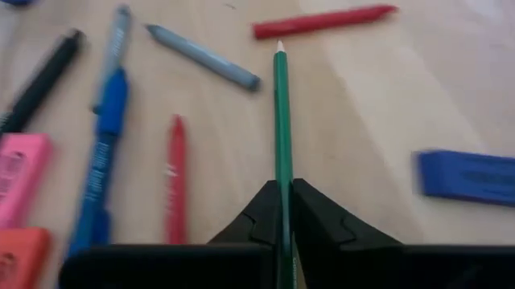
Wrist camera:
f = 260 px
Q1. distance from fingertips to the red crayon at pixel [175, 177]? Reply in plain English.
A1. Straight-line range from the fingertips to the red crayon at pixel [175, 177]: 4.5 cm.

Q2. For the fingertips to meet the blue eraser at pixel [466, 177], what sideways, vertical and forward/back shift is required? Use a full sentence.
A2. My fingers reach the blue eraser at pixel [466, 177] once I move 6.8 cm to the right, 1.0 cm up and 0.9 cm back.

Q3. How would the gripper need to translate, in its own coordinates, for its tips to touch the blue pen at pixel [105, 152]? Use a full sentence.
A3. From the current fingertip position, the blue pen at pixel [105, 152] is reached by moving 7.5 cm to the left, 1.5 cm up and 0.5 cm forward.

Q4. How far forward, along the gripper's axis, is the green pencil at pixel [281, 120] from the tips of the jaws? Use a full sentence.
A4. The gripper's remaining advance to be level with the green pencil at pixel [281, 120] is 1.2 cm.

Q5. Please report the left/right offset of the pink eraser at pixel [19, 178] from the gripper. Use a full sentence.
A5. The arm's lateral step to align the jaws with the pink eraser at pixel [19, 178] is 11.5 cm to the left.

Q6. Relative to the gripper, how far over to the left or right is the green pencil at pixel [281, 120]? Use a full sentence.
A6. The horizontal offset in the image from the tool tip to the green pencil at pixel [281, 120] is 0.1 cm to the left.

Q7. up or down in the cam view to aim at the green pencil at pixel [281, 120]
Use a full sentence.
A7. Seen from the hand camera, aiming at the green pencil at pixel [281, 120] calls for a shift up.

Q8. From the camera, how far is the pink eraser at pixel [19, 178]? Use a full sentence.
A8. The pink eraser at pixel [19, 178] appears at a camera distance of 11.3 cm.

